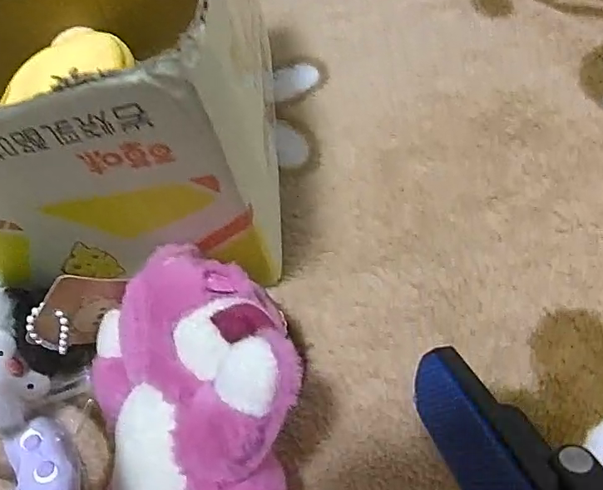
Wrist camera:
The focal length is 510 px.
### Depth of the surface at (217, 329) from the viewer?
That's 0.13 meters.

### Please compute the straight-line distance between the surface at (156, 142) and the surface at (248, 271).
Approximately 0.07 meters.

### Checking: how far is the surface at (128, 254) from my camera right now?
Roughly 0.17 meters from the viewpoint.

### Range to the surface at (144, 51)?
I'd say 0.25 meters.

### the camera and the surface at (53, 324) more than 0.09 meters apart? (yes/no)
Yes

